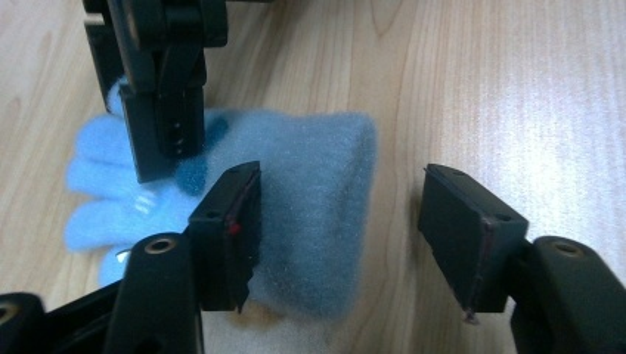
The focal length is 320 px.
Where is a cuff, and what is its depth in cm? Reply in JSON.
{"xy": [318, 199], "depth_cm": 8.7}
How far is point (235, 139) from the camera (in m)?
0.105
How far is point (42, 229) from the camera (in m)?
0.157
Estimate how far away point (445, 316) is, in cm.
9.7
